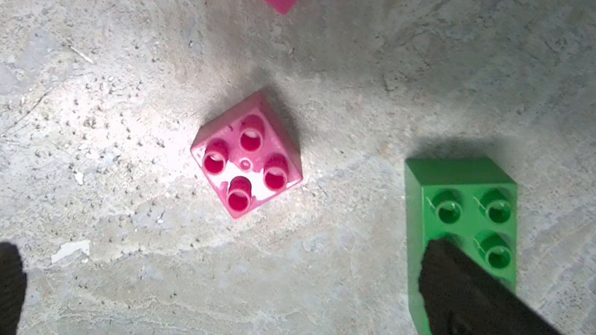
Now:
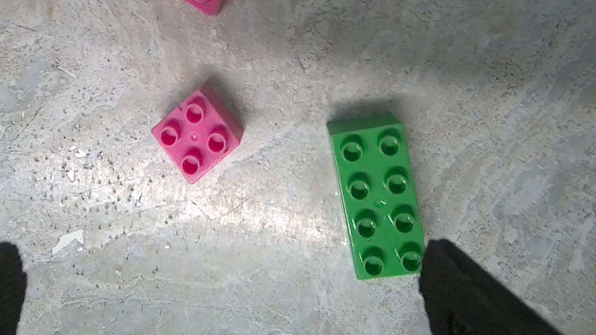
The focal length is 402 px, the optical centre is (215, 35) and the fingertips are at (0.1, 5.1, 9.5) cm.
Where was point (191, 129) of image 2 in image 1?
[242, 154]
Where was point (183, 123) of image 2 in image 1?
[233, 146]
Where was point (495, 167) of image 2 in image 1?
out of view
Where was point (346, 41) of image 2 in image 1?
[449, 63]
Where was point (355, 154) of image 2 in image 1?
[453, 214]
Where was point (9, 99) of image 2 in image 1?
[6, 78]
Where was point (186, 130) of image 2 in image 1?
[235, 155]
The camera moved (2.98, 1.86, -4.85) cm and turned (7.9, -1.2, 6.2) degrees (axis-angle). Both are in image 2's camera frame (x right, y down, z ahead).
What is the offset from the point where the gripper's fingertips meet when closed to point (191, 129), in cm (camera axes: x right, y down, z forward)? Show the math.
Same point in image 1: (242, 154)
Lens distortion: small
Without the rotation = (242, 154) rotated by (-7.9, 1.2, -6.2) degrees = (269, 213)
Shift in y = 213 - 129 = 84 px
Pixels from centre = 213 - 35 = 178 px
Depth = (focal length · move down - pixels from centre · move ahead) / shift = (402 · 1.86 - 178 · (-4.85)) / 84 = (747.72 - (-863.3)) / 84 = 1611.02 / 84 = 19.2 cm
Right of the camera ≈ -1.2 cm
Down from the camera ≈ 4.2 cm
Offset = (right, down, depth) - fingertips = (-1.2, 4.2, 19.2) - (0.1, 5.1, 9.5) = (-1.3, -0.9, 9.7) cm
Would closing now pinch that exact spot? no
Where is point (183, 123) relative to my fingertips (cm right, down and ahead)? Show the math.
Same point in image 1: (233, 146)
Lens distortion: small
Without the rotation = (233, 146) rotated by (-7.9, 1.2, -6.2) degrees = (258, 205)
Shift in y = 205 - 123 = 82 px
Pixels from centre = 205 - 35 = 170 px
Depth = (focal length · move down - pixels from centre · move ahead) / shift = (402 · 1.86 - 170 · (-4.85)) / 82 = (747.72 - (-824.5)) / 82 = 1572.22 / 82 = 19.2 cm
Right of the camera ≈ -1.5 cm
Down from the camera ≈ 3.9 cm
Offset = (right, down, depth) - fingertips = (-1.5, 3.9, 19.2) - (0.1, 5.1, 9.5) = (-1.6, -1.2, 9.7) cm
Would closing now pinch that exact spot? no
